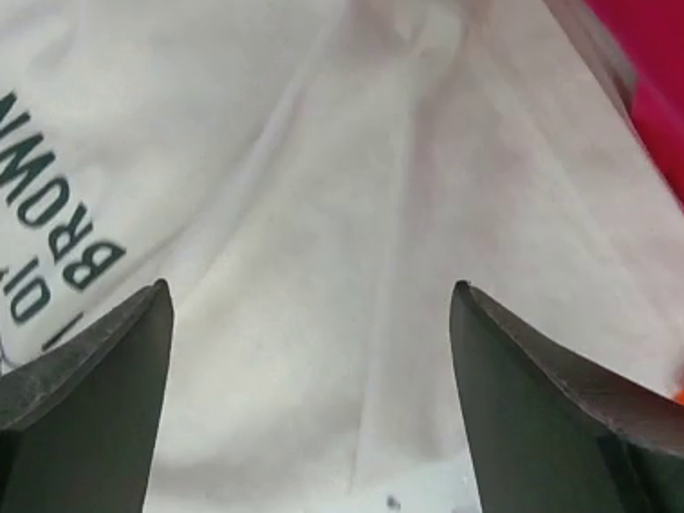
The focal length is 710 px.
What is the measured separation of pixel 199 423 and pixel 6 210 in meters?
0.126

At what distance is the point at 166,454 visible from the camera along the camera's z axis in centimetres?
31.4

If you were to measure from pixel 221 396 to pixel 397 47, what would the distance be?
0.519 ft

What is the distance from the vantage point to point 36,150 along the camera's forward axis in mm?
292

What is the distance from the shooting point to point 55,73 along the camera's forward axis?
0.936 feet

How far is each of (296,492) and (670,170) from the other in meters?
0.187

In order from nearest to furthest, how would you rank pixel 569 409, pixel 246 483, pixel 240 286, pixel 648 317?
pixel 569 409
pixel 648 317
pixel 240 286
pixel 246 483

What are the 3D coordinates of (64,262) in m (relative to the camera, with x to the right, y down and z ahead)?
(-0.119, 0.003, 0.299)

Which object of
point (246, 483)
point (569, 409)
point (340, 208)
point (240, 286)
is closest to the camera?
point (569, 409)

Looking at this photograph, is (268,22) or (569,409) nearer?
(569,409)

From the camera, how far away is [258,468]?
0.298 meters

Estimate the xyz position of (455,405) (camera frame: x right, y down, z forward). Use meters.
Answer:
(0.040, 0.053, 0.259)

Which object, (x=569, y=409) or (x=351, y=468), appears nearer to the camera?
(x=569, y=409)

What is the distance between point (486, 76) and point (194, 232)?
128mm

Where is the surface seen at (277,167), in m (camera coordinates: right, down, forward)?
(-0.025, -0.034, 0.263)

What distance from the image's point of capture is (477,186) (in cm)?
23.9

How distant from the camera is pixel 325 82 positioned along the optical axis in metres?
0.248

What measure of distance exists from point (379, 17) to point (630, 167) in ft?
0.311

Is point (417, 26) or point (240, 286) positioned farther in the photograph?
point (240, 286)

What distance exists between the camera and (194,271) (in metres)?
0.286

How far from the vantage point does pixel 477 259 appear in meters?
0.245

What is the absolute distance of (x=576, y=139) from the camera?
0.224m

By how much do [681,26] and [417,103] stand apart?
0.336ft
